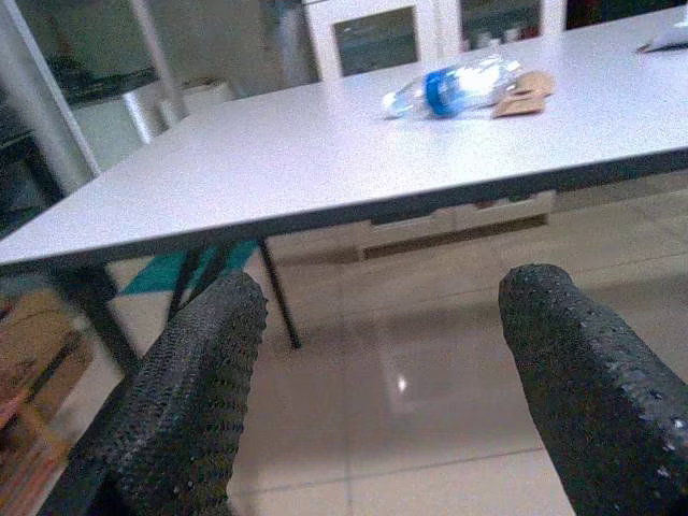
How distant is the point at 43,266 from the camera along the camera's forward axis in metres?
0.43

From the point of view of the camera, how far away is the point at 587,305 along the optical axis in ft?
0.25

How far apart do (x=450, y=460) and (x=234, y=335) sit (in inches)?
35.50

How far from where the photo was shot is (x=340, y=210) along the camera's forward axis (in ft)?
1.26

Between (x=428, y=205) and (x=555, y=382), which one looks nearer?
(x=555, y=382)

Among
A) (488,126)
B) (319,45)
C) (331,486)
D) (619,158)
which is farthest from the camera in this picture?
(319,45)

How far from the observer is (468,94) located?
1.707ft

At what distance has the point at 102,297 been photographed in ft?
1.62

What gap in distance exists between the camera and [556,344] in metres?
0.08

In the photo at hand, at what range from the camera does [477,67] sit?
0.55 meters

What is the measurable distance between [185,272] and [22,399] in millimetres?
579

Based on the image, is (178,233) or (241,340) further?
(178,233)

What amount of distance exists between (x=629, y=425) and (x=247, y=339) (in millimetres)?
66

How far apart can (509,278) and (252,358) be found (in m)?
0.06

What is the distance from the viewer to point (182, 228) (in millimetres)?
400

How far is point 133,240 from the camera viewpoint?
16.01 inches

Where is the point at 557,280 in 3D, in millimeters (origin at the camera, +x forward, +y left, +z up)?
(88, -43, -5)

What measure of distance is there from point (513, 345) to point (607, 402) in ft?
0.11

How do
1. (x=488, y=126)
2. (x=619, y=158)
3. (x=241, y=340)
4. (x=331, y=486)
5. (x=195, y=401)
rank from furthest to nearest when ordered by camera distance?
(x=331, y=486), (x=488, y=126), (x=619, y=158), (x=241, y=340), (x=195, y=401)

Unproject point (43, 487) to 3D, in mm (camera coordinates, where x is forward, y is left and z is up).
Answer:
(947, 654, -501)

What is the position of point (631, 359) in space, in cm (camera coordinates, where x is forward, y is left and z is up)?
(6.4, -4.2, -1.5)

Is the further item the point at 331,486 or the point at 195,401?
the point at 331,486

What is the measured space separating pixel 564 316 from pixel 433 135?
1.421 feet
